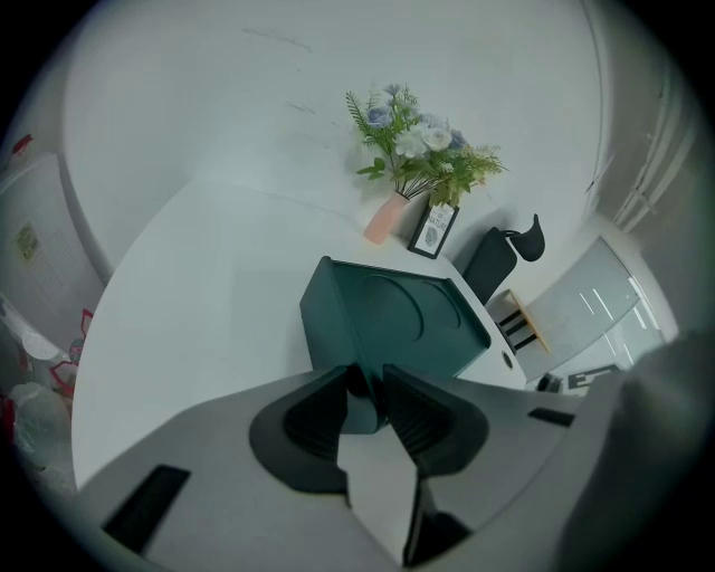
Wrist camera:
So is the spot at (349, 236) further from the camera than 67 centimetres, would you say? nope
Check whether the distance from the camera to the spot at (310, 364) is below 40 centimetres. yep
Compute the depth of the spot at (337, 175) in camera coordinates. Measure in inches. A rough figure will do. about 13 inches
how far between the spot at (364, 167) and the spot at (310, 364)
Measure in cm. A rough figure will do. about 40 centimetres
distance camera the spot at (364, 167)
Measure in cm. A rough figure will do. about 34 centimetres
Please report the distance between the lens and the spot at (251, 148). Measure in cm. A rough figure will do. about 24 centimetres
